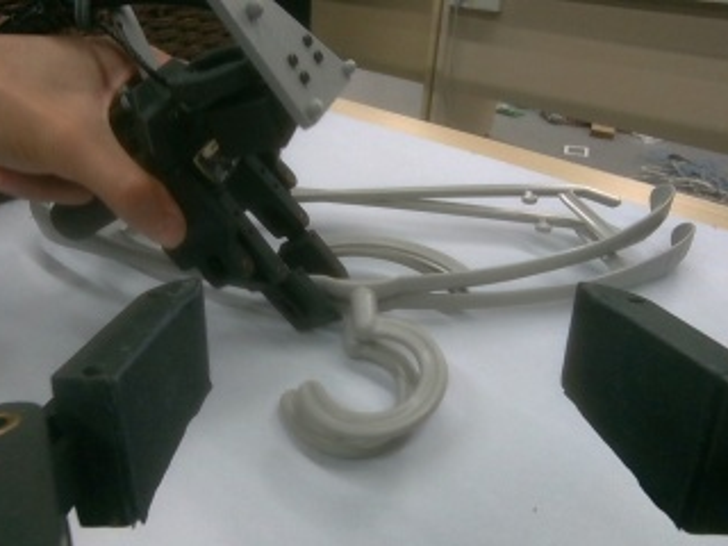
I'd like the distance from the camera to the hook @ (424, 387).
22.4 centimetres.
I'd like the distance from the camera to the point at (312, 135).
48.9 centimetres.
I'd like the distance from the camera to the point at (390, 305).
27.2 centimetres.
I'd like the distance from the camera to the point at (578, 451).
21.4 centimetres.
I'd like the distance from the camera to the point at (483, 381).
24.5 centimetres.
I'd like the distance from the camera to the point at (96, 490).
6.7 centimetres.
